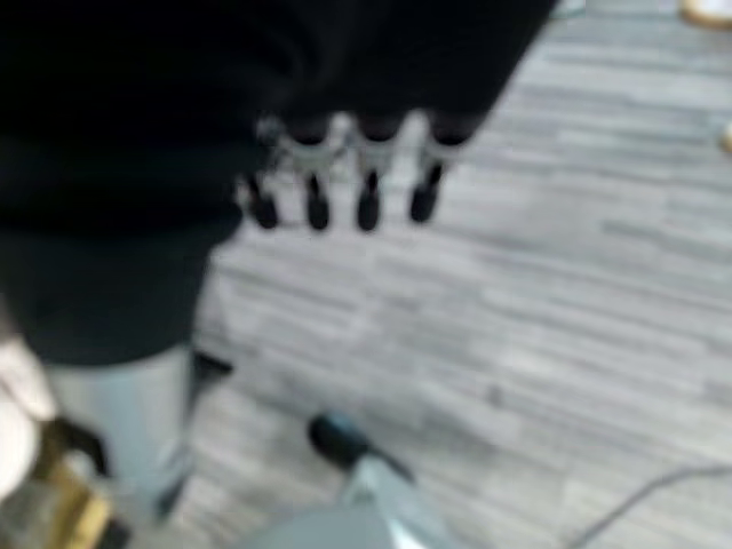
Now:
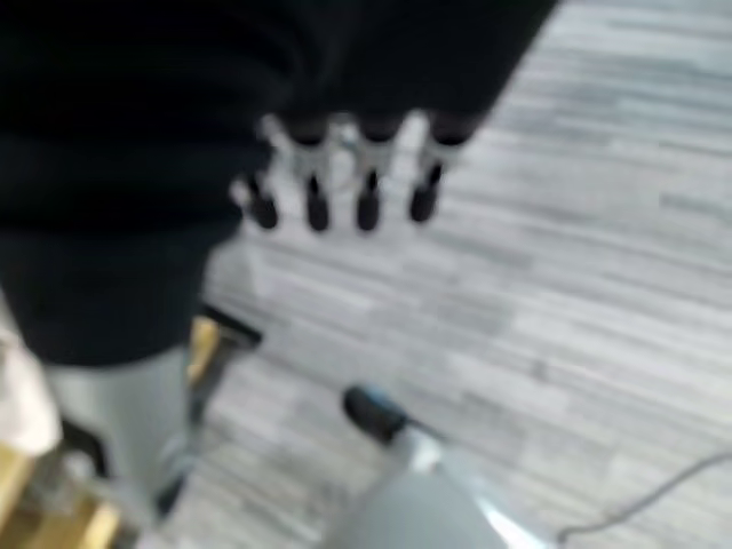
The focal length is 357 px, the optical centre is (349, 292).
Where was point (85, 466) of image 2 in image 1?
on the gripper
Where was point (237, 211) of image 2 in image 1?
on the gripper
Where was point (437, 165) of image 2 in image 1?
on the gripper
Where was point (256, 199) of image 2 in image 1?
on the gripper
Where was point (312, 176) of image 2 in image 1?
on the gripper
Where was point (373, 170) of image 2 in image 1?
on the gripper
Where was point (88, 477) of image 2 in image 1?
on the gripper
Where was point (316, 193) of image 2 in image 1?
on the gripper
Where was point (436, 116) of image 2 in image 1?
on the gripper
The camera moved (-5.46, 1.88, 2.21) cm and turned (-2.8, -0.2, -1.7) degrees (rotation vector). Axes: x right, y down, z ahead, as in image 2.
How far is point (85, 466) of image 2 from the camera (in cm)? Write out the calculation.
In image 1: it moves with the camera, so can't triangulate
Depth: about 15.8 cm
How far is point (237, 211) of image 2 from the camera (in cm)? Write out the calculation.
In image 1: it moves with the camera, so can't triangulate
Depth: about 9.8 cm
